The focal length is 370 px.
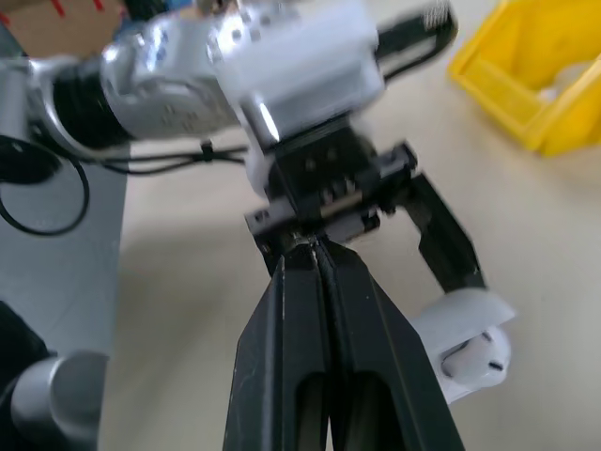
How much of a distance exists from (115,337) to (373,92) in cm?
24.5

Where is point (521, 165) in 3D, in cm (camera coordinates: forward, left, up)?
(27.0, -16.7, 4.3)

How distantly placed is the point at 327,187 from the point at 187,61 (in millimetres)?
114

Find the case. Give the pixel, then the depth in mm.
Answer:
(469, 348), 124 mm

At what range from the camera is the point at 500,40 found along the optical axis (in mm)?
319

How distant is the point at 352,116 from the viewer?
0.141 m

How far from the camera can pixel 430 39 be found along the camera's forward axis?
143mm

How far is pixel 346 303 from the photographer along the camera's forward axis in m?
0.067

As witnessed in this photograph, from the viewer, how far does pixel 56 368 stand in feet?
1.057

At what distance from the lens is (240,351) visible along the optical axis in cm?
6.4

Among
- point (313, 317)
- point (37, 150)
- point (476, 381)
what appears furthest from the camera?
point (37, 150)

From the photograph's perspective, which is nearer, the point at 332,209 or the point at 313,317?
the point at 313,317

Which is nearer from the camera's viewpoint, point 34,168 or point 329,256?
point 329,256

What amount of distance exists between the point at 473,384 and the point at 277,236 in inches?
3.56

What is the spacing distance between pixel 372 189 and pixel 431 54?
0.195ft

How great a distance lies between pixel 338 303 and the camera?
0.067 m

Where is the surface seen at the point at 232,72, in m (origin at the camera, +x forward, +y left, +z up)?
(0.115, 0.020, 0.047)

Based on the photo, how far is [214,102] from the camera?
0.694ft
